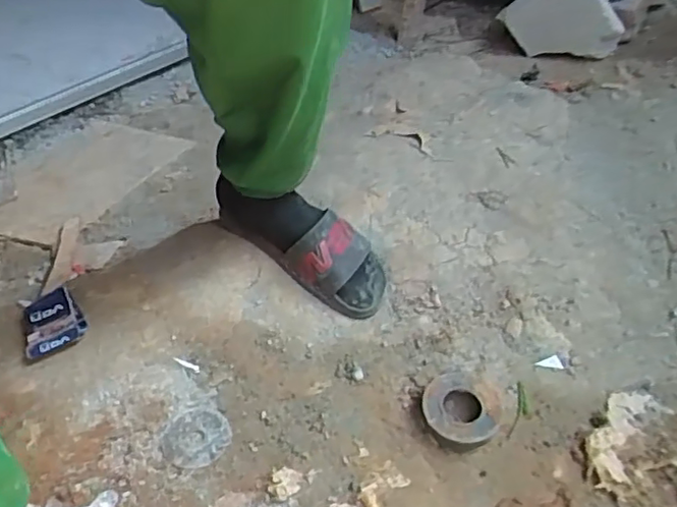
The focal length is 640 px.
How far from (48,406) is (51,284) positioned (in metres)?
0.23

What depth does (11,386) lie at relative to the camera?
2.304 ft

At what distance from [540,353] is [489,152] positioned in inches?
14.61

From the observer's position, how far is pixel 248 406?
26.89 inches

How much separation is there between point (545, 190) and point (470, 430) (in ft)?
1.56

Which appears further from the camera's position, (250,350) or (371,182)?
(371,182)

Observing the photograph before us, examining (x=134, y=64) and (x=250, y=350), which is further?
(x=134, y=64)

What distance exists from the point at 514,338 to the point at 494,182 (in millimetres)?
278

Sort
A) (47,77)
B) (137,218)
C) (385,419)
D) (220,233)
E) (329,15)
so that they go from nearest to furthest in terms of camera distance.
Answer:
(329,15) → (385,419) → (220,233) → (137,218) → (47,77)

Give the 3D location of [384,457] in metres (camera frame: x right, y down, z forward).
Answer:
(0.046, 0.203, 0.634)

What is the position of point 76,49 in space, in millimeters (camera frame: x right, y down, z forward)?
(-584, -456, 1409)

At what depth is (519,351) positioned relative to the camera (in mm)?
759

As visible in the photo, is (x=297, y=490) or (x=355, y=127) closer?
(x=297, y=490)

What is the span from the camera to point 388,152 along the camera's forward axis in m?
1.03

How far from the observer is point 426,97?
1142mm

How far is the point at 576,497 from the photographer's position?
630 millimetres

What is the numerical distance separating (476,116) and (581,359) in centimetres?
48.2

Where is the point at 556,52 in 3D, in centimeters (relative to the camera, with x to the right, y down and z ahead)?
(42.5, -39.2, 124.2)

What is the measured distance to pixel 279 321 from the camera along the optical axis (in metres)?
0.78

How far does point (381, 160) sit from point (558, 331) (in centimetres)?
39.8

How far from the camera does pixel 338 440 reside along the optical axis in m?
0.65

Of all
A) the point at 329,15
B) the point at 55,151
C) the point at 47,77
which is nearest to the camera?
the point at 329,15

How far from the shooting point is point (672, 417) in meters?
0.70
